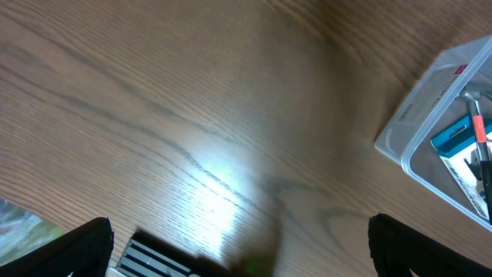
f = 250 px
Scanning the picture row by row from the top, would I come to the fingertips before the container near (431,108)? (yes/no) No.
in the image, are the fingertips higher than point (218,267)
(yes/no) Yes.
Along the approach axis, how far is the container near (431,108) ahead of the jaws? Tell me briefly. Looks like 184 millimeters.
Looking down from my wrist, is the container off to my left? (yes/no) no
